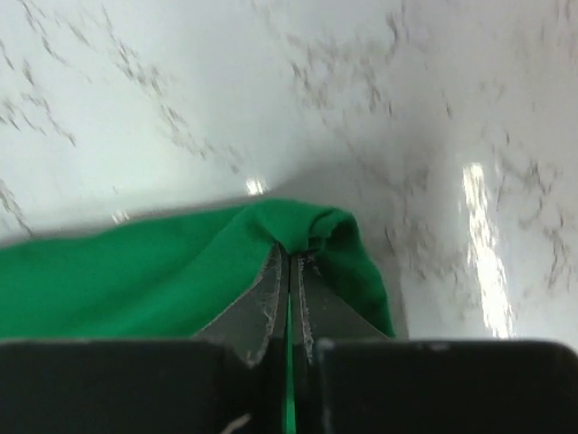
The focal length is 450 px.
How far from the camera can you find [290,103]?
0.16 meters

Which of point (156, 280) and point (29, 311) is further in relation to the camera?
point (29, 311)

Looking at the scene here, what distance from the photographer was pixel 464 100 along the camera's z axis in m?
0.15

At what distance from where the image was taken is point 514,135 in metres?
0.14

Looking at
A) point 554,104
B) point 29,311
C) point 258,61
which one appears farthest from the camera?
point 29,311

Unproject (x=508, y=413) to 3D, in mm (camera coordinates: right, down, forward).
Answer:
(15, 13, 31)

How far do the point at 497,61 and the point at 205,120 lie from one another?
106 mm

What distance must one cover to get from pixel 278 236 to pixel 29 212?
12.8 cm

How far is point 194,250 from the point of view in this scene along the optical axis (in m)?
0.19

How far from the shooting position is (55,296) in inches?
8.35

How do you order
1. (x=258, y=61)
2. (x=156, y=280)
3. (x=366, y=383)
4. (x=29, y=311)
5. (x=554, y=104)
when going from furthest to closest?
(x=29, y=311) > (x=156, y=280) > (x=258, y=61) > (x=554, y=104) > (x=366, y=383)

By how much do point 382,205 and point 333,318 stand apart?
8.3 cm

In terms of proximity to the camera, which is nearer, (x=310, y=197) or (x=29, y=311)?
(x=310, y=197)

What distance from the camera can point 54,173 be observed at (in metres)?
0.20

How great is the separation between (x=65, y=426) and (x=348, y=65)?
0.14 metres

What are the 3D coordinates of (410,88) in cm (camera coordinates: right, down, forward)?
(4.1, -4.4, 15.0)

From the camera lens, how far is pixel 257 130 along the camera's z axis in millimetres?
169

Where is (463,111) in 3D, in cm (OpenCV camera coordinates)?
(5.8, -3.6, 14.8)

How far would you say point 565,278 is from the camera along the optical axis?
0.15 meters

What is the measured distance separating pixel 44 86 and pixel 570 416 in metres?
0.21

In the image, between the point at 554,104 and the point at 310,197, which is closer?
the point at 554,104

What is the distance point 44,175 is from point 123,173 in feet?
0.14

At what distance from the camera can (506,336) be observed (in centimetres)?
16.4
